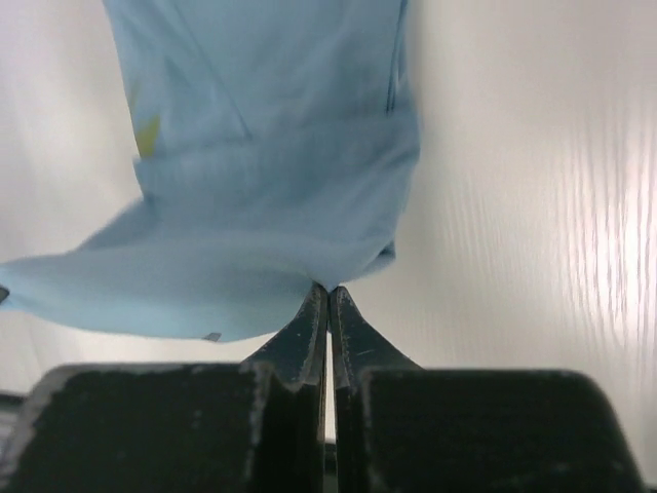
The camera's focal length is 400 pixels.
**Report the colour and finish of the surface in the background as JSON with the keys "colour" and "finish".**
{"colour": "off-white", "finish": "slightly shiny"}

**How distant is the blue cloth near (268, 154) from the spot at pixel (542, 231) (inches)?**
7.7

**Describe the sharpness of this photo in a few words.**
Soft and somewhat blurry

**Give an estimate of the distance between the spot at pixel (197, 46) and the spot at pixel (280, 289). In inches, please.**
9.1

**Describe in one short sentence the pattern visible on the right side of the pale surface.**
Faint, thin stripes run roughly up and down the pale surface on the right.

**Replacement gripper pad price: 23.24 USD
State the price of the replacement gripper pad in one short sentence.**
The replacement gripper pad costs 23.24 USD.

